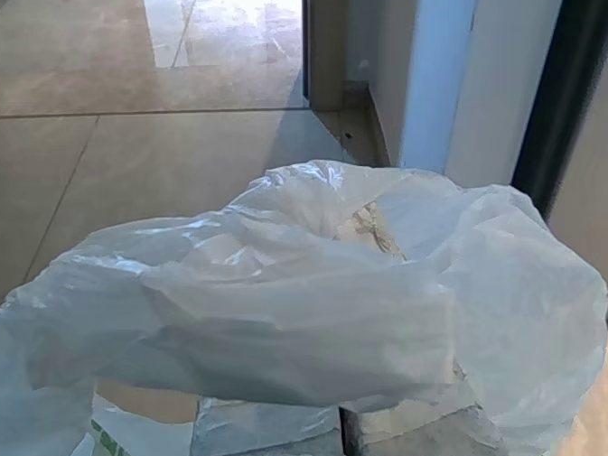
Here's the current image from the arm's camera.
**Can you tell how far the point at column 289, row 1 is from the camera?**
199.4 cm

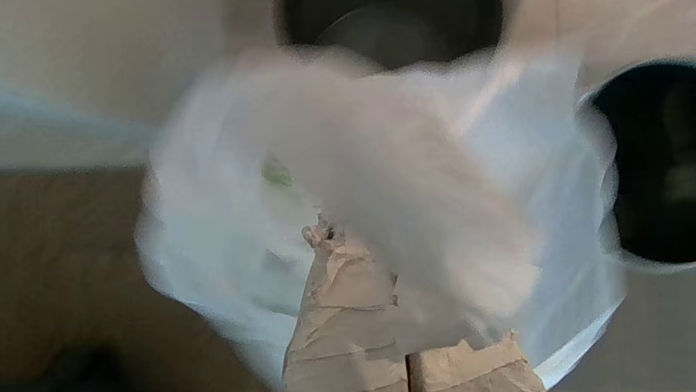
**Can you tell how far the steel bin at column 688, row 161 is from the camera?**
54.1 cm

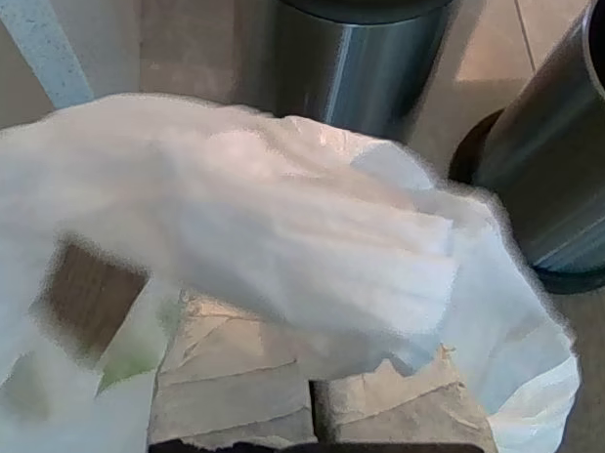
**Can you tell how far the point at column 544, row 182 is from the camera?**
60.5 cm

